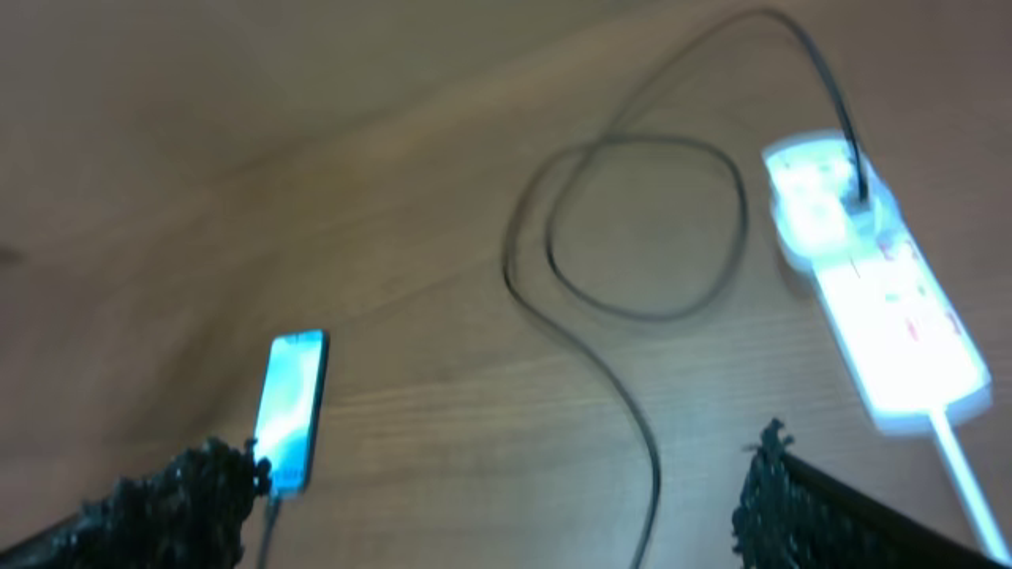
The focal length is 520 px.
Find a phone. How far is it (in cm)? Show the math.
Location: (296, 362)
Edges: (276, 493), (300, 332)
Size in the image = sqrt((300 - 276)^2 + (493 - 332)^2) = 163 px
True size: about 16.1 cm
Depth = focal length * true size / size in the image = 520 * 16.1 / 163 = 51.4 cm
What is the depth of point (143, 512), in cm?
6.7
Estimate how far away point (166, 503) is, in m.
0.071
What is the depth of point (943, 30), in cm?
41.8
